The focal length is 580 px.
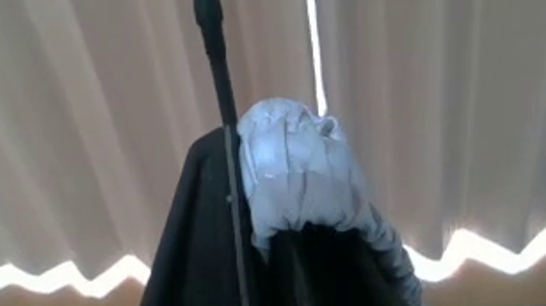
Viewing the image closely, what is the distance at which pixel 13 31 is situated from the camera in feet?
3.457

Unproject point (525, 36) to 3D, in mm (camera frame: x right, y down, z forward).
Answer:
(419, -196, 1057)

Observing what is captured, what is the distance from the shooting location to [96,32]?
3.361 ft

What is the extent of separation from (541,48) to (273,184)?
1.074 m

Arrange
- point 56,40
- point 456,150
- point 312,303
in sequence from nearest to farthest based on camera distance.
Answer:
point 312,303
point 56,40
point 456,150

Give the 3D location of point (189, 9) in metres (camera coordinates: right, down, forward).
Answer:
(-0.144, -0.242, 0.992)

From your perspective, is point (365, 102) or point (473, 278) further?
point (473, 278)

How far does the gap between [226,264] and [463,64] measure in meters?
1.080

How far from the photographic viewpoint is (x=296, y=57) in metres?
1.066

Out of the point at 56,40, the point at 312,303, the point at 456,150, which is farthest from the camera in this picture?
the point at 456,150

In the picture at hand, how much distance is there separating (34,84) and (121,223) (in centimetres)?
41.9

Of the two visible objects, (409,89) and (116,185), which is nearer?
(409,89)

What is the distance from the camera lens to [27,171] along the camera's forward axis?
124.3 cm

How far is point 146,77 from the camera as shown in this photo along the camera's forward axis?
1.113 metres

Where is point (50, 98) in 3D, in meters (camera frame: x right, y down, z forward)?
(-0.454, -0.112, 1.161)

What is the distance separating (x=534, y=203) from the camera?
4.275ft

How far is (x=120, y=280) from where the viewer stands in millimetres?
1501

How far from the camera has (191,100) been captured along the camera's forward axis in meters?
1.102

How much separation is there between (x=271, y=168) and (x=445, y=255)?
4.542 feet

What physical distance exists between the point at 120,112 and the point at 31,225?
0.457 meters

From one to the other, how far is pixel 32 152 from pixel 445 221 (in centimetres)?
90.6

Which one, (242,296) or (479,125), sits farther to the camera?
(479,125)

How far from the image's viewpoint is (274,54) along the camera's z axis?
107.8 cm
